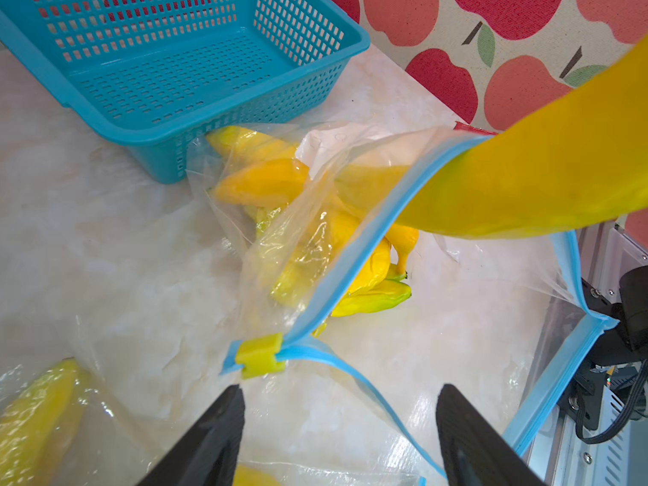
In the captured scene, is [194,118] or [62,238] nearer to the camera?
[194,118]

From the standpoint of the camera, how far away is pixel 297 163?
0.235 metres

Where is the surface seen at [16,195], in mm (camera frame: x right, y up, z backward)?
(-292, 42, -292)

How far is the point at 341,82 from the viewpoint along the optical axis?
50.6 cm

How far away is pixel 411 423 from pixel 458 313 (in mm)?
136

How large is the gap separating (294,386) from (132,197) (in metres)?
0.249

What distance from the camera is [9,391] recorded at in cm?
22.9

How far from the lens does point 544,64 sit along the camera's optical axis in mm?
470

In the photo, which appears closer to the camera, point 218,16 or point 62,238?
point 62,238

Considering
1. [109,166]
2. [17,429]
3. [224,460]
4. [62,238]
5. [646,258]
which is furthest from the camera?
[646,258]

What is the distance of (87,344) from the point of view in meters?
0.252

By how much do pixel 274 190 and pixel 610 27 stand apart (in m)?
0.566

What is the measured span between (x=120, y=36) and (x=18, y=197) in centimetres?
22.7

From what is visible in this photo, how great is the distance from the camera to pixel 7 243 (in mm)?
272

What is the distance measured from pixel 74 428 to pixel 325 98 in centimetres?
44.9

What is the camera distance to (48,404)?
20.1cm

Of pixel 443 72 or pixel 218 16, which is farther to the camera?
pixel 443 72

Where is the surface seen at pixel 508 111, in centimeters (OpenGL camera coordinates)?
(37.3, 24.7, -54.6)

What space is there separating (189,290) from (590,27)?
0.663 metres

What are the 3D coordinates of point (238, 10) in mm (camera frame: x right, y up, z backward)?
(-139, 356, -469)

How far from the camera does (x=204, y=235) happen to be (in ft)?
1.043

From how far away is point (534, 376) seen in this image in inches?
13.13

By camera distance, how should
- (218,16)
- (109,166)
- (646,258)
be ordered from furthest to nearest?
(646,258), (218,16), (109,166)
